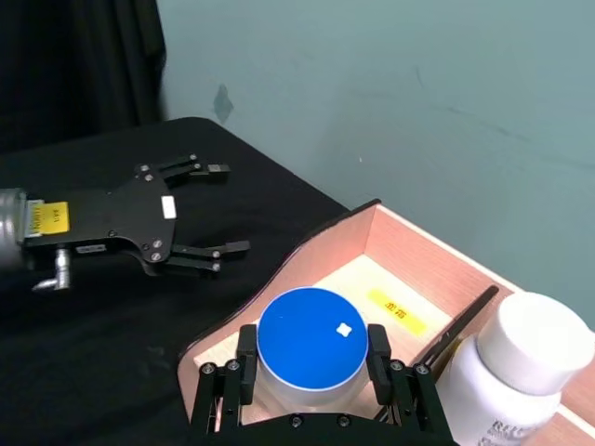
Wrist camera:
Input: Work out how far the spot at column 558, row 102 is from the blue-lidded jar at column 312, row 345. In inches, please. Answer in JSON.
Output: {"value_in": 12.1}
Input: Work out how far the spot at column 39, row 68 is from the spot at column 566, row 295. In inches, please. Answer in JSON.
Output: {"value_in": 38.0}
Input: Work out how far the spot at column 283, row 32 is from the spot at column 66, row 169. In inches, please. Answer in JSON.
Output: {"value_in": 15.3}
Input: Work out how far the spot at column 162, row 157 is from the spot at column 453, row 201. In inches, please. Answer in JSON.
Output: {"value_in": 18.1}
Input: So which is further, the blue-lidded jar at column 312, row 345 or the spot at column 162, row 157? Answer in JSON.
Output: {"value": "spot at column 162, row 157"}
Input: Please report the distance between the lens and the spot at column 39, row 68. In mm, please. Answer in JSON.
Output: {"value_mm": 746}
